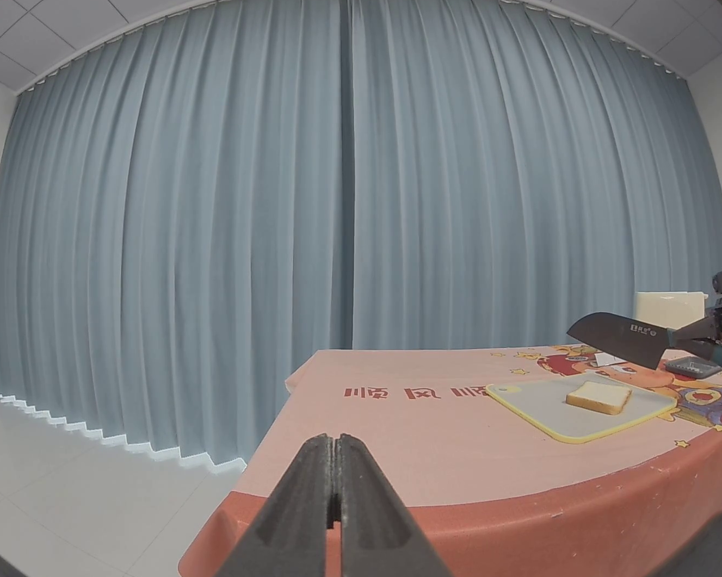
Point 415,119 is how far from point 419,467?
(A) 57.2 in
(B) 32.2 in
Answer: A
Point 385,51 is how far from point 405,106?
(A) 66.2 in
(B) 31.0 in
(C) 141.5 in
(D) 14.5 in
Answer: D
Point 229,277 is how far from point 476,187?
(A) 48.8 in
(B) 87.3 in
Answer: A
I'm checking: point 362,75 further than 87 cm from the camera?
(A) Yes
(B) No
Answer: A
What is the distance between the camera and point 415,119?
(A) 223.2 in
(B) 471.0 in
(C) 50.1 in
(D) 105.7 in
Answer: C
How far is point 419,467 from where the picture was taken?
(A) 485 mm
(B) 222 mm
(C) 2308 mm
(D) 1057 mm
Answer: B
